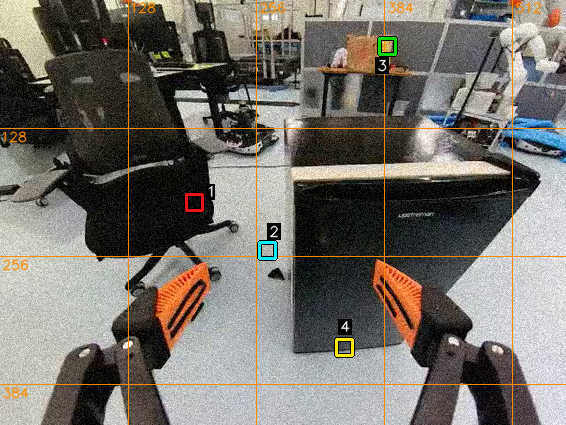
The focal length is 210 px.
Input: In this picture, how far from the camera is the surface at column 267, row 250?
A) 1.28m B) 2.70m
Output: A)
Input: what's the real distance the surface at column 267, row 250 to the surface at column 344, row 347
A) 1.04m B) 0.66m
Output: B)
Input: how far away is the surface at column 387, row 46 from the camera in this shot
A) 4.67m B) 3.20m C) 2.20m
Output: C)
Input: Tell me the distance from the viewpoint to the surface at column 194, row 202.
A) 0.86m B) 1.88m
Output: A)
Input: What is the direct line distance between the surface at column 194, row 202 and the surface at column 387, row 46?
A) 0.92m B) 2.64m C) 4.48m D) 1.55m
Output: B)
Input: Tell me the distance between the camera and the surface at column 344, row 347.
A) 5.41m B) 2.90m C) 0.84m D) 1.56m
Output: C)
